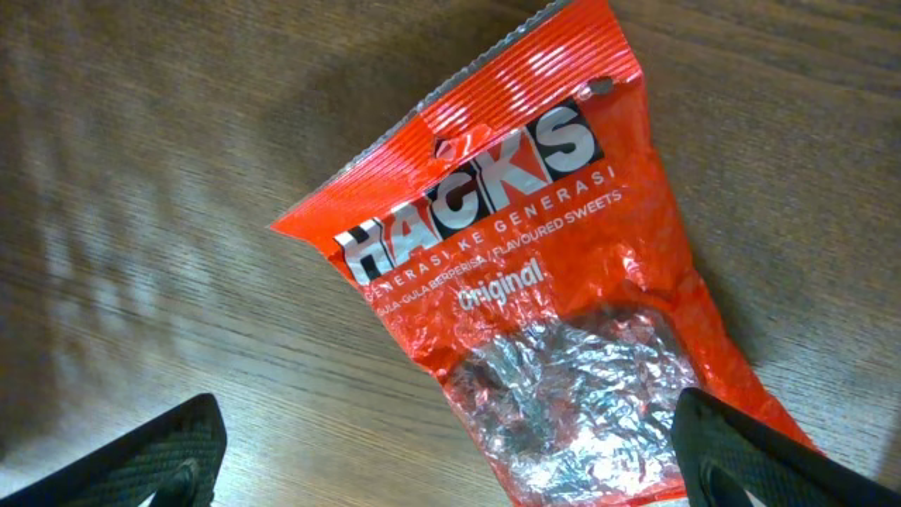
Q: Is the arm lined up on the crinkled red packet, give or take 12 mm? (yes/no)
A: No
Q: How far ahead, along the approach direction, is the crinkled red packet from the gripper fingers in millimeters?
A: Roughly 51 mm.
